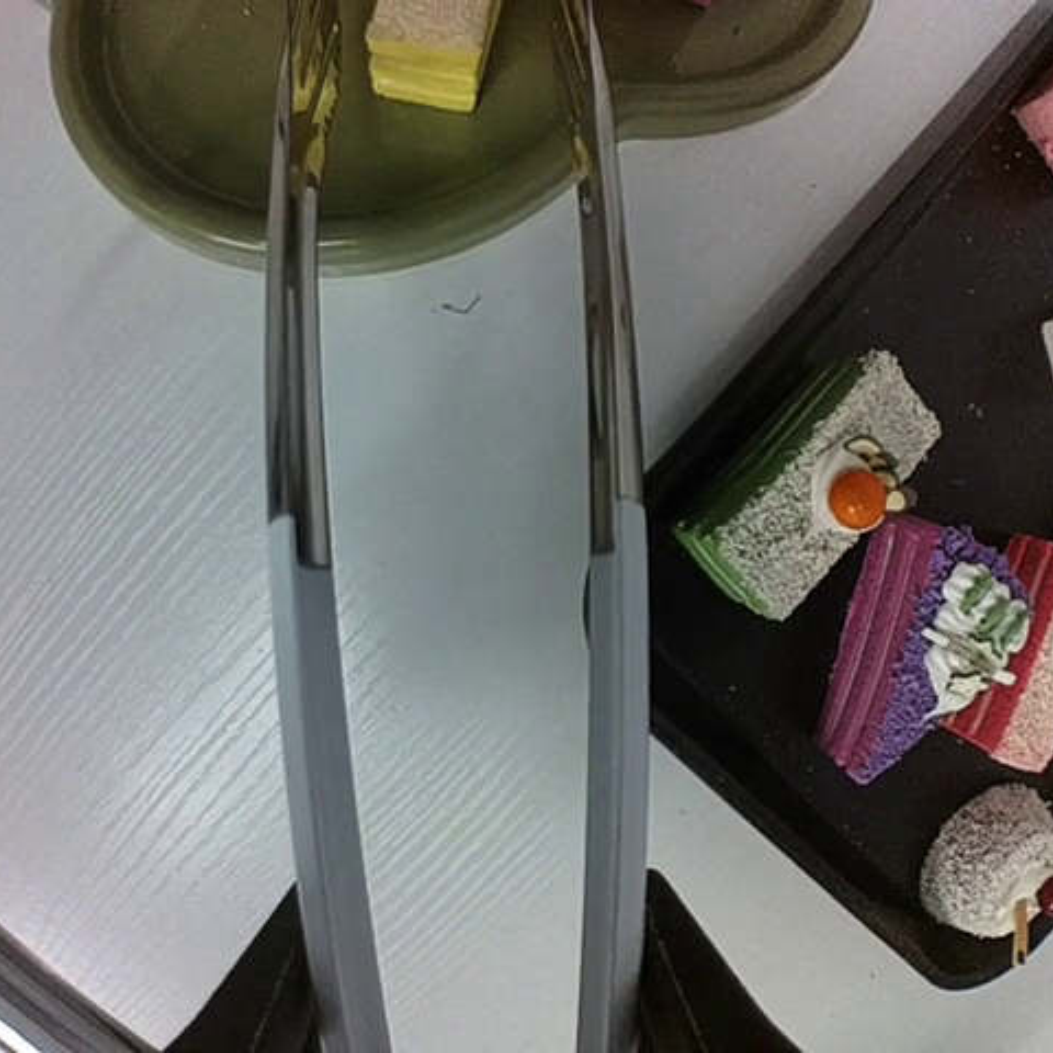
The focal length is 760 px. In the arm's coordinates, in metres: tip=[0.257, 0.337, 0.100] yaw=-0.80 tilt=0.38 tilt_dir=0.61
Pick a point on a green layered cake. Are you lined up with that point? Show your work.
Green layered cake: at (760, 531)
Going straight down, the gripper lands at: (455, 692)
Gap right in the image ≈ 0.067 m
Gap up in the image ≈ 0.046 m
Image right, in the arm's axes = (cos(yaw), sin(yaw)) = (cos(-0.80), sin(-0.80)) = (0.697, -0.717)
Image up, in the arm's axes = (-sin(yaw), cos(yaw)) = (0.717, 0.697)
Move = gap right × image right + gap up × image up = 0.067 × (0.697, -0.717) + 0.046 × (0.717, 0.697) = (0.080, -0.016) m
New position = tip + move = (0.257, 0.337) + (0.080, -0.016) = (0.337, 0.321) m
Distance to move = √(0.080² + (-0.016)²) = 0.082 m
Lined up (within 0.02 m)? 0.082 ≥ 0.02, so no
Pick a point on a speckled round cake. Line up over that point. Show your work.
Speckled round cake: at (999, 845)
Going straight down, the gripper lands at: (455, 692)
Gap right in the image ≈ 0.172 m
Gap up in the image ≈ -0.061 m
Image right, in the arm's axes = (cos(yaw), sin(yaw)) = (cos(-0.80), sin(-0.80)) = (0.697, -0.717)
Image up, in the arm's axes = (-sin(yaw), cos(yaw)) = (0.717, 0.697)
Move = gap right × image right + gap up × image up = 0.172 × (0.697, -0.717) + (-0.061) × (0.717, 0.697) = (0.076, -0.166) m
New position = tip + move = (0.257, 0.337) + (0.076, -0.166) = (0.333, 0.171) m
Distance to move = √(0.076² + (-0.166)²) = 0.183 m
Already lined up (within 0.02 m)? 0.183 ≥ 0.02, so no
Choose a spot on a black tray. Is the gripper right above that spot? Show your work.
Black tray: at (979, 253)
Going straight down, the gripper lands at: (455, 692)
Gap right in the image ≈ 0.164 m
Gap up in the image ≈ 0.127 m
Image right, in the arm's axes = (cos(yaw), sin(yaw)) = (cos(-0.80), sin(-0.80)) = (0.697, -0.717)
Image up, in the arm's axes = (-sin(yaw), cos(yaw)) = (0.717, 0.697)
Move = gap right × image right + gap up × image up = 0.164 × (0.697, -0.717) + 0.127 × (0.717, 0.697) = (0.205, -0.029) m
New position = tip + move = (0.257, 0.337) + (0.205, -0.029) = (0.462, 0.308) m
Distance to move = √(0.205² + (-0.029)²) = 0.207 m
Lined up (within 0.02 m)? 0.207 ≥ 0.02, so no
